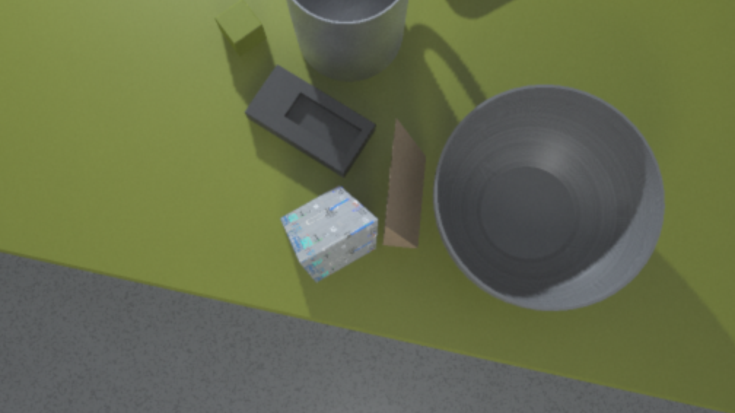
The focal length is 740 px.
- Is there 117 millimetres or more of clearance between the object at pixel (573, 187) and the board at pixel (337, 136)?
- No
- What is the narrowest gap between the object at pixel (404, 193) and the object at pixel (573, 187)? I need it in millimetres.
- 18 millimetres
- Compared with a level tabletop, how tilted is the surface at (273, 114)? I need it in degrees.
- 0°
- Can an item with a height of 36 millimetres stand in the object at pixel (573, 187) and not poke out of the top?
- Yes
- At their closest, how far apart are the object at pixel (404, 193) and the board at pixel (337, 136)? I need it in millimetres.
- 20 millimetres
